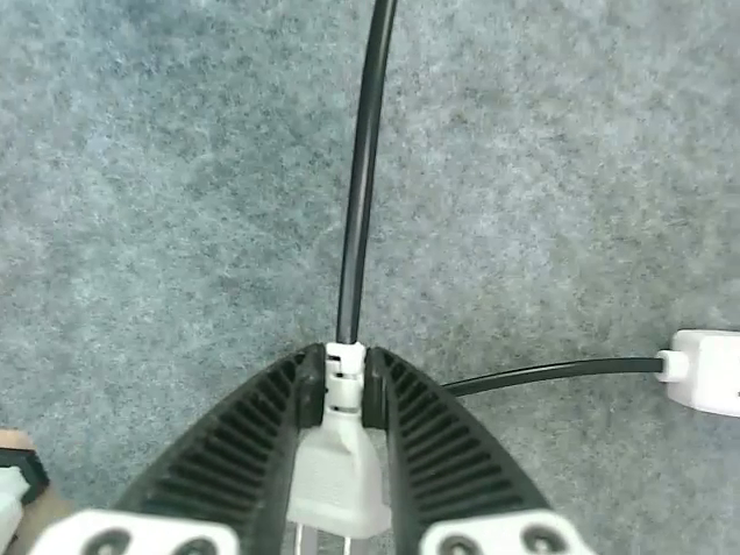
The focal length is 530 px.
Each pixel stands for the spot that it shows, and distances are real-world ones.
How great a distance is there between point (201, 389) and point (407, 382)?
11.7cm

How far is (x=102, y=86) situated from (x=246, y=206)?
0.067m

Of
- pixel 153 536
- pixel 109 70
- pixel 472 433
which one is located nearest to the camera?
pixel 153 536

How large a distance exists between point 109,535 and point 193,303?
0.445 ft

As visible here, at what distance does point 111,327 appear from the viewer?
200 millimetres

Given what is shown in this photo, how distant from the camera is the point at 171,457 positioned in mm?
88

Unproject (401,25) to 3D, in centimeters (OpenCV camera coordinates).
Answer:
(1.2, -9.2, 19.2)

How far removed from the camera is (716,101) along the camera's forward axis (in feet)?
0.656

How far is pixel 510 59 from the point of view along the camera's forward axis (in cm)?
19.5

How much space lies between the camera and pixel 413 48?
19.3 centimetres

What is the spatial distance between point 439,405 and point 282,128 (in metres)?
0.131

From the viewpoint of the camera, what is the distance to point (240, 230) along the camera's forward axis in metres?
0.199

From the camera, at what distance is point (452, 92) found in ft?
0.639

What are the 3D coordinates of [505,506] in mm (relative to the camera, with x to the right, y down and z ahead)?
(21, 35, 81)

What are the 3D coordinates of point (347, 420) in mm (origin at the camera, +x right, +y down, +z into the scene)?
(-5, 32, 120)

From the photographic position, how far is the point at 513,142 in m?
0.198

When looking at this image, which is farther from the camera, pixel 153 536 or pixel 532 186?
pixel 532 186

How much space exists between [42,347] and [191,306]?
58 mm

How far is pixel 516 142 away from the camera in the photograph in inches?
7.82

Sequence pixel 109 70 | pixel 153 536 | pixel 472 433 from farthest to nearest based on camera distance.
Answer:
pixel 109 70, pixel 472 433, pixel 153 536

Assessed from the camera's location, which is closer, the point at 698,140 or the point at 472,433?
the point at 472,433

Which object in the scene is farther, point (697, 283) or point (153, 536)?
point (697, 283)

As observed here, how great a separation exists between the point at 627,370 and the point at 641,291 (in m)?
0.031
